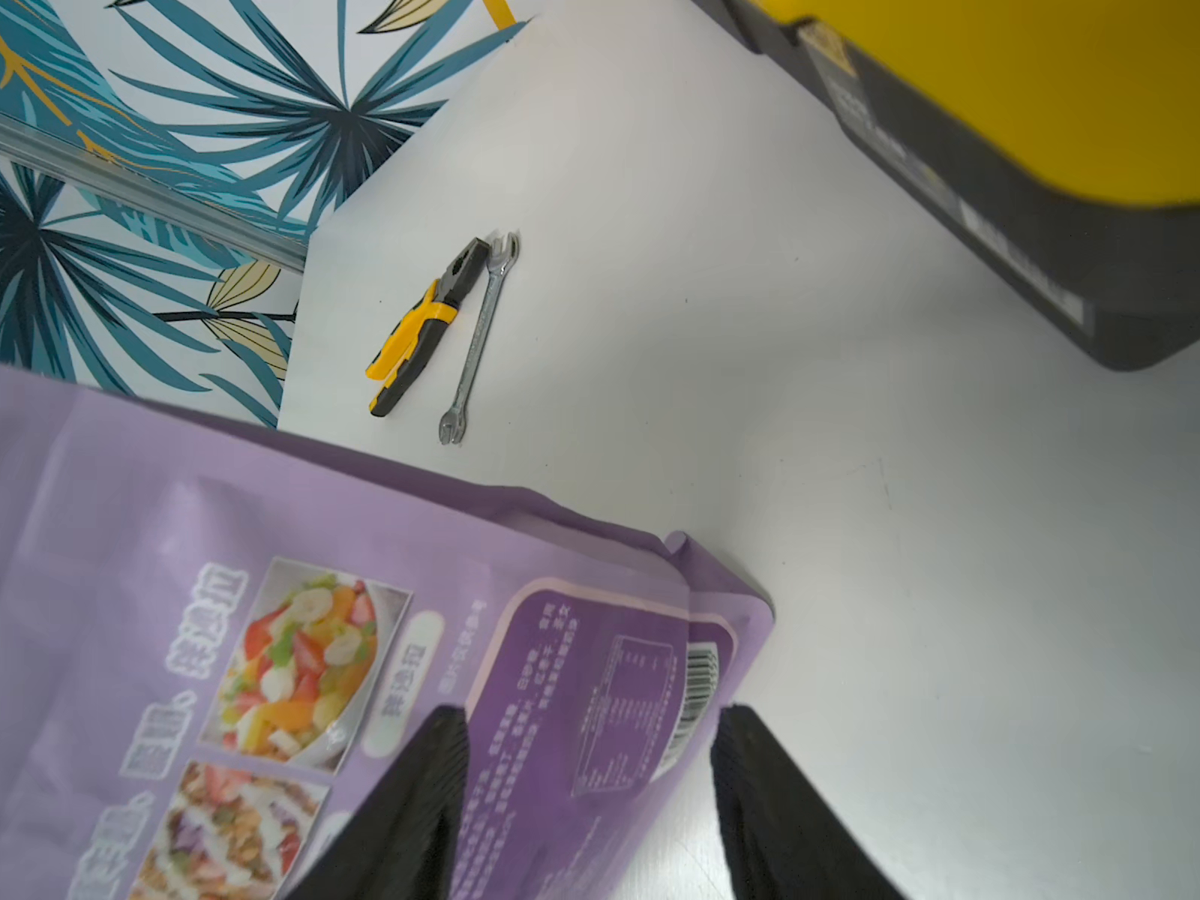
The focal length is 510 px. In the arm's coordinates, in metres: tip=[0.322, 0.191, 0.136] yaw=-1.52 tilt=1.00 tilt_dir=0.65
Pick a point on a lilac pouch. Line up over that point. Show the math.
Lilac pouch: pixel (188, 607)
Where the gripper would land: (821, 677)
Error right in the image ≈ -0.044 m
Error up in the image ≈ 0.020 m
Image right, in the arm's axes = (cos(yaw), sin(yaw)) = (cos(-1.52), sin(-1.52)) = (0.051, -0.999)
Image up, in the arm's axes = (-sin(yaw), cos(yaw)) = (0.999, 0.051)
Move = error right × image right + error up × image up = -0.044 × (0.051, -0.999) + 0.020 × (0.999, 0.051) = (0.018, 0.045) m
Goal = tip + move = (0.322, 0.191) + (0.018, 0.045) = (0.340, 0.236) m
Length of the move = √(0.018² + 0.045²) = 0.048 m
Already lined up (within 0.02 m)? 0.048 ≥ 0.02, so no
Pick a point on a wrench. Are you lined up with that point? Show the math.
Wrench: pixel (508, 245)
Where the gripper would land: (821, 677)
Error right in the image ≈ -0.179 m
Error up in the image ≈ 0.255 m
Image right, in the arm's axes = (cos(yaw), sin(yaw)) = (cos(-1.52), sin(-1.52)) = (0.051, -0.999)
Image up, in the arm's axes = (-sin(yaw), cos(yaw)) = (0.999, 0.051)
Move = error right × image right + error up × image up = -0.179 × (0.051, -0.999) + 0.255 × (0.999, 0.051) = (0.246, 0.192) m
Goal = tip + move = (0.322, 0.191) + (0.246, 0.192) = (0.568, 0.383) m
Length of the move = √(0.246² + 0.192²) = 0.312 m
Lined up (within 0.02 m)? 0.312 ≥ 0.02, so no
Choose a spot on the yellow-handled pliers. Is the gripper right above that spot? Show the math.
Yellow-handled pliers: pixel (403, 358)
Where the gripper would land: (821, 677)
Error right in the image ≈ -0.299 m
Error up in the image ≈ 0.208 m
Image right, in the arm's axes = (cos(yaw), sin(yaw)) = (cos(-1.52), sin(-1.52)) = (0.051, -0.999)
Image up, in the arm's axes = (-sin(yaw), cos(yaw)) = (0.999, 0.051)
Move = error right × image right + error up × image up = -0.299 × (0.051, -0.999) + 0.208 × (0.999, 0.051) = (0.193, 0.309) m
Goal = tip + move = (0.322, 0.191) + (0.193, 0.309) = (0.515, 0.500) m
Length of the move = √(0.193² + 0.309²) = 0.364 m
Lined up (within 0.02 m)? 0.364 ≥ 0.02, so no
